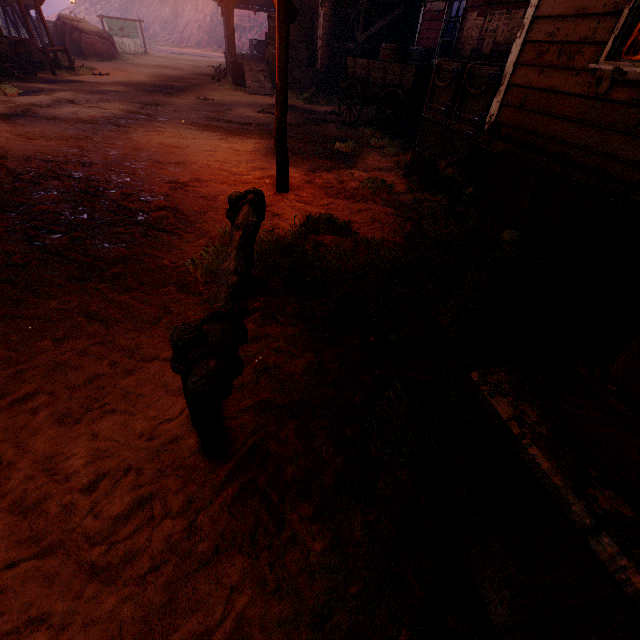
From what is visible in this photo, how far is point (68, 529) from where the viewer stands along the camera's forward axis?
4.95 ft

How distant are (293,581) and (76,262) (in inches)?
133

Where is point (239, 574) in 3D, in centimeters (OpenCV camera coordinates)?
(-36, 113, 142)

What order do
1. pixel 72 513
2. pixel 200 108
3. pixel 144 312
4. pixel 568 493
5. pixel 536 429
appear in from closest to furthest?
pixel 568 493
pixel 536 429
pixel 72 513
pixel 144 312
pixel 200 108

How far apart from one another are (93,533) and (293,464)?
0.98m

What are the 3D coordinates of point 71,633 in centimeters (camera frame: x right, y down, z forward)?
(-97, 122, 125)

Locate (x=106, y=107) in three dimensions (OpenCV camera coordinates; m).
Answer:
(-6.11, -6.09, 9.16)

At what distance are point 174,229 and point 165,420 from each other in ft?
8.79

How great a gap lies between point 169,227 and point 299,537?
362 cm

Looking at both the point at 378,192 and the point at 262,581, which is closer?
the point at 262,581

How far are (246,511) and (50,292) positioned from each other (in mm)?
2599

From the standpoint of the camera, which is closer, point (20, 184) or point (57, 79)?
point (20, 184)

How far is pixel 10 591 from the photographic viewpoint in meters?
1.32

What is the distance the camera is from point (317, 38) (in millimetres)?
14594

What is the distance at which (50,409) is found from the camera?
1947 mm

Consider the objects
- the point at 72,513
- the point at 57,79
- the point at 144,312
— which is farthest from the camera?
the point at 57,79

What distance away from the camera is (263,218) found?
7.92 ft

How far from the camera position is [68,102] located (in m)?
9.25

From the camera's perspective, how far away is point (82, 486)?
1.62 metres

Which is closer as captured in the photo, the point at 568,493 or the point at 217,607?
the point at 568,493

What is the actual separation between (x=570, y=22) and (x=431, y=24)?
29.3ft

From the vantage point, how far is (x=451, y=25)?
9.66 metres

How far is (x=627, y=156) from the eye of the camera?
306cm
